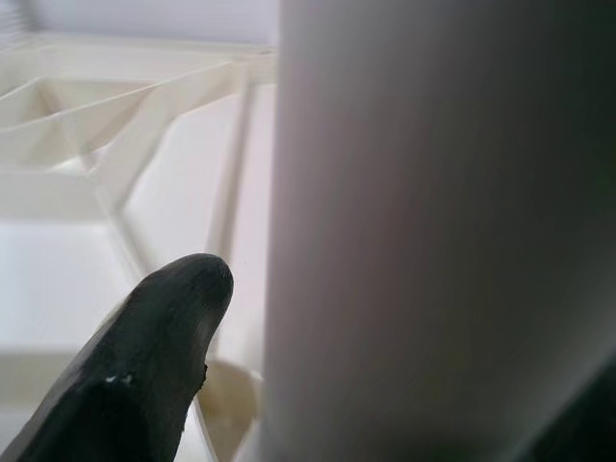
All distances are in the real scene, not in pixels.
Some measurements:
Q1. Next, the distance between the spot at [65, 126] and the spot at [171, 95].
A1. In the real scene, the spot at [65, 126] and the spot at [171, 95] are separated by 0.094 meters, point to point.

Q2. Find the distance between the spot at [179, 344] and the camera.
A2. The camera is separated from the spot at [179, 344] by 0.067 meters.

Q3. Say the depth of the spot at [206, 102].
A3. The estimated depth of the spot at [206, 102] from the camera is 0.343 meters.

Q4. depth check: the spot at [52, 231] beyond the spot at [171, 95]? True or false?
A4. false

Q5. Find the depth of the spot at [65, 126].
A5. The camera is separated from the spot at [65, 126] by 0.256 meters.

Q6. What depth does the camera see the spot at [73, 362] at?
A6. The camera depth at the spot at [73, 362] is 0.061 meters.

